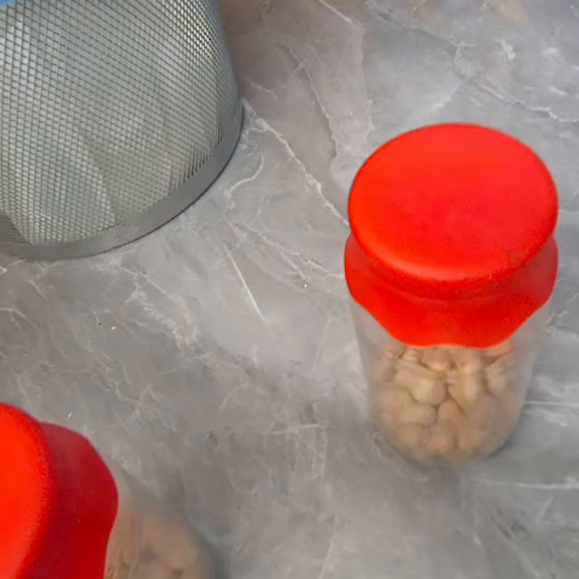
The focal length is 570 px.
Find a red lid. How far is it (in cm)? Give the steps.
Position in the image: (454, 197)
Edge pixels: (449, 342), (453, 125)
Size in pixels = sqrt((453 - 449)^2 + (342 - 125)^2) = 217 px
Real size ≈ 6.9 cm
Distance from the camera = focal length * real size / size in pixels = 570 * 6.9 / 217 = 18.1 cm
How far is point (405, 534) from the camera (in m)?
0.253
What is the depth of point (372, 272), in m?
0.178
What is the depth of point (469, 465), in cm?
26.6
